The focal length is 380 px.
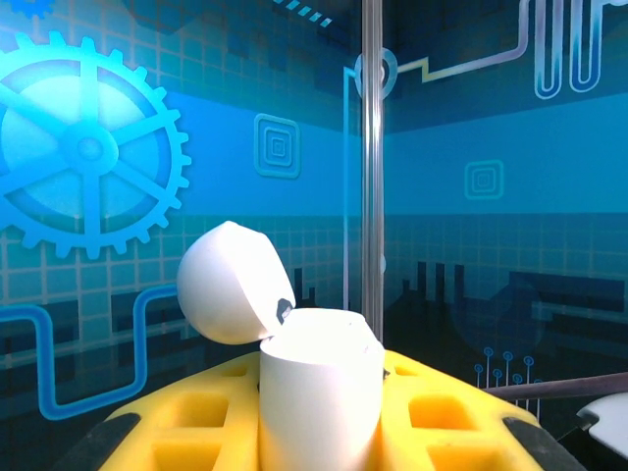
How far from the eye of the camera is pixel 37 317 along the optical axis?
464 mm

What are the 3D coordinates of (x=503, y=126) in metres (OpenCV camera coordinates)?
(0.363, -0.208, 0.726)

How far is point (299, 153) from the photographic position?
0.78 m

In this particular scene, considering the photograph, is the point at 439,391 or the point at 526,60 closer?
the point at 439,391

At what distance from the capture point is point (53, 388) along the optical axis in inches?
18.71

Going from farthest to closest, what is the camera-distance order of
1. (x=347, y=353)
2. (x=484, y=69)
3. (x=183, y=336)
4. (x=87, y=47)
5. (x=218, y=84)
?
(x=484, y=69) → (x=218, y=84) → (x=183, y=336) → (x=87, y=47) → (x=347, y=353)

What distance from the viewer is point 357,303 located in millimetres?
920

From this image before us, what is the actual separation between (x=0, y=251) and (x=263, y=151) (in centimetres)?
42.2

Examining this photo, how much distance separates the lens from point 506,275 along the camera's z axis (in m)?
0.73

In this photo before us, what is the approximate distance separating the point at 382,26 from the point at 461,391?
988 mm

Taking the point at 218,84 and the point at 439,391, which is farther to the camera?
the point at 218,84

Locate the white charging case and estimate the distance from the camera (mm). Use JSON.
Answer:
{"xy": [319, 392], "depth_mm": 56}

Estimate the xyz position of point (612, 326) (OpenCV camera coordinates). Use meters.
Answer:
(0.490, 0.150, 0.619)

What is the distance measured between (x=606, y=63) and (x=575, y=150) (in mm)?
141

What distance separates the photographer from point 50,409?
473 millimetres

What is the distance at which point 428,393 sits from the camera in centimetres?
6.9

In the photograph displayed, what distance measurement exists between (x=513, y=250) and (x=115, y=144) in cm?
70.0

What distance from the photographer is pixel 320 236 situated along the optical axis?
82.4 centimetres
